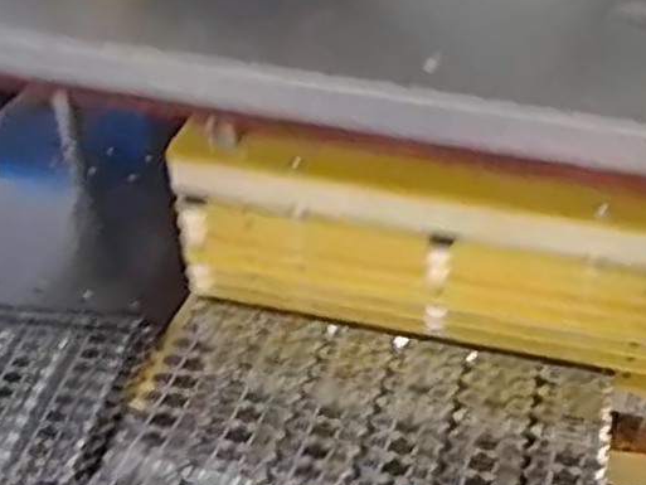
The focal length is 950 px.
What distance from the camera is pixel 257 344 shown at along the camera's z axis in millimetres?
427

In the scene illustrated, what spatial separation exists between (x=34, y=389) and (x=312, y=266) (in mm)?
163

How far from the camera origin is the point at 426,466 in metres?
0.37

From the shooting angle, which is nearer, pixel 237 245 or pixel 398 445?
pixel 398 445

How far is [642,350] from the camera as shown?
16.14 inches

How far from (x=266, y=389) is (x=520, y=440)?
110 millimetres

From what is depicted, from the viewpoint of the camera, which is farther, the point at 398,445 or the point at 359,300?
the point at 359,300

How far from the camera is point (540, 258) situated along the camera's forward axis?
398mm

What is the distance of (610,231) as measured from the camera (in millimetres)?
382

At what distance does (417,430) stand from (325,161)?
0.12 metres

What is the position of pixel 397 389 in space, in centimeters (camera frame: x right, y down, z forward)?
(3.2, 6.3, 40.3)

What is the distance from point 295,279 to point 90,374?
127 mm

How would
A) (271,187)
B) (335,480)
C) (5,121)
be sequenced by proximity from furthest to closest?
(5,121) → (271,187) → (335,480)

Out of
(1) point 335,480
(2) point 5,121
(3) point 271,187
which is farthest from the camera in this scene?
(2) point 5,121

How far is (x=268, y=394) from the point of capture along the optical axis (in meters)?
0.41

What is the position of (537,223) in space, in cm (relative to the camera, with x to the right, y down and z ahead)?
(8.9, -0.8, 39.0)

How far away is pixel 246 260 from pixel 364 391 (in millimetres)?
91

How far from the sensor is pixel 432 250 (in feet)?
1.35

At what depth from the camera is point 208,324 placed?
0.44 m

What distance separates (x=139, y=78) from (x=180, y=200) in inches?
3.00

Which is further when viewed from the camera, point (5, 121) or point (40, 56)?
point (5, 121)

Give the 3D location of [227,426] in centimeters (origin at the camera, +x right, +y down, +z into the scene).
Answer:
(-3.9, 7.6, 39.1)

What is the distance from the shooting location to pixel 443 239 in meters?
0.41
